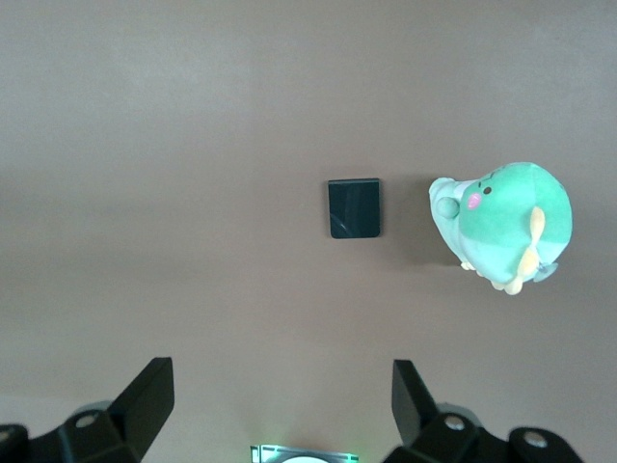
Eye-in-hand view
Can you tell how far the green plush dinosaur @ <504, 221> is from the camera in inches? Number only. 13.7
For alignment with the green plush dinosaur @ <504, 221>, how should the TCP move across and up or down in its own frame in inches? right 7.7 / up 1.9
